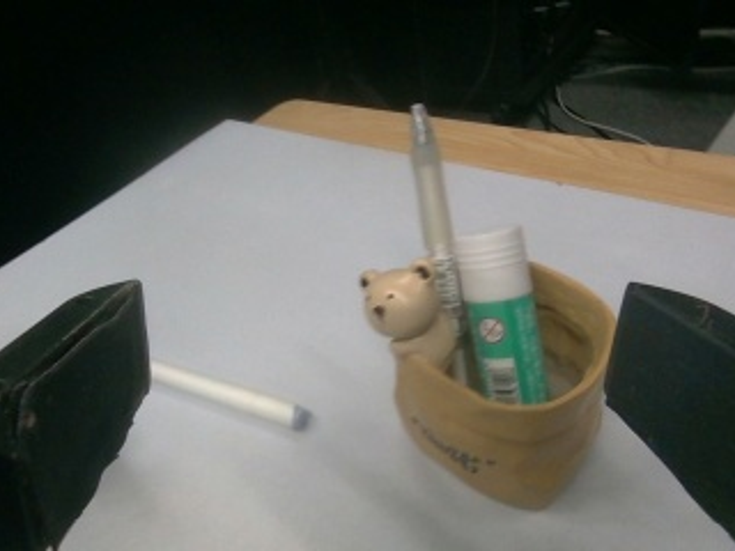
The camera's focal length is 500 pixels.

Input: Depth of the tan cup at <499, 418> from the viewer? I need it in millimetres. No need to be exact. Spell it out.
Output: One hundred sixty-five millimetres
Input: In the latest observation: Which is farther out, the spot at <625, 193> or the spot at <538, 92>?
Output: The spot at <538, 92>
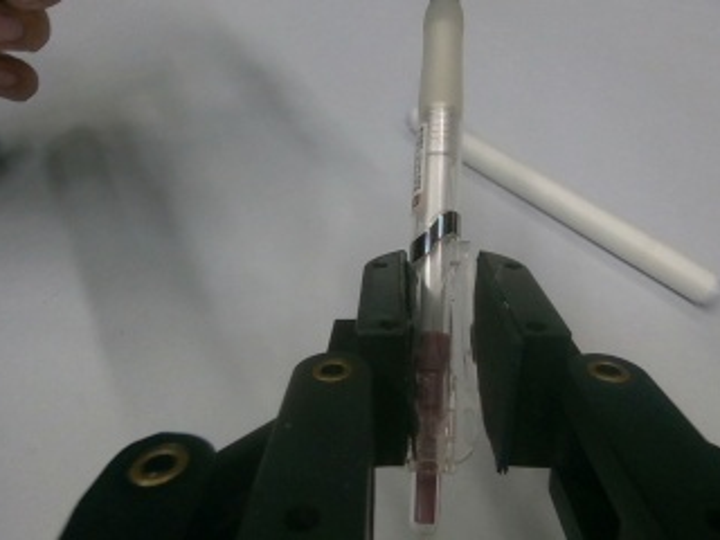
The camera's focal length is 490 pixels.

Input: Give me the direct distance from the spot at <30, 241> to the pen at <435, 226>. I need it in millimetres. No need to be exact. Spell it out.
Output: One hundred ninety-six millimetres
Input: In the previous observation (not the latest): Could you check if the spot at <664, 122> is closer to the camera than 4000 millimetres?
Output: Yes
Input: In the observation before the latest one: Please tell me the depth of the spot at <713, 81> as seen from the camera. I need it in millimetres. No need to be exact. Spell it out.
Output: One thousand five hundred eighty-eight millimetres
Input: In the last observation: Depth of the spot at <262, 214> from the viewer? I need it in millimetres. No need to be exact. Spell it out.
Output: Two hundred twelve millimetres
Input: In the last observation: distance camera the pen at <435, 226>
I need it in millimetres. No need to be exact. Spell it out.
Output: Eighty-nine millimetres
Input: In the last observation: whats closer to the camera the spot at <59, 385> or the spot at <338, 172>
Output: The spot at <59, 385>
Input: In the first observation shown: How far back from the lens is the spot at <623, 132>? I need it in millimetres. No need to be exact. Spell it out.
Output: One thousand four hundred ninety-nine millimetres
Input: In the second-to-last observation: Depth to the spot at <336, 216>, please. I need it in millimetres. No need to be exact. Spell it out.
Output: Three hundred ninety-one millimetres
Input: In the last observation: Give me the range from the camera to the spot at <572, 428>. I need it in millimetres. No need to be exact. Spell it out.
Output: Sixty-nine millimetres
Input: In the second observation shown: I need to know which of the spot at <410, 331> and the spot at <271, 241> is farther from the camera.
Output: The spot at <271, 241>
